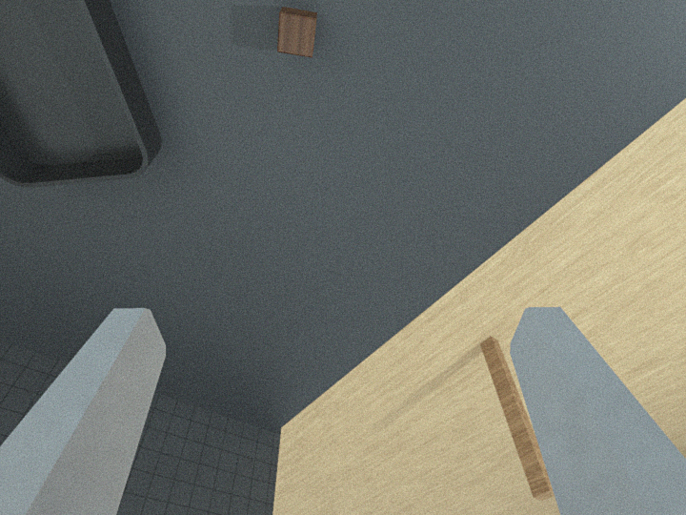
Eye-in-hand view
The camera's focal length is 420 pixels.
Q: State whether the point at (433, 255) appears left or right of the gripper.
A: right
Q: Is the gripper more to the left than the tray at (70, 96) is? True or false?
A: false
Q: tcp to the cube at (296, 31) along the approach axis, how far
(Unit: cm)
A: 28.2
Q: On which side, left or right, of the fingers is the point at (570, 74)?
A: right
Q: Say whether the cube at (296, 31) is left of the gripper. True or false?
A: true
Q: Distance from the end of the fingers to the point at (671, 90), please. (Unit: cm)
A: 43.6
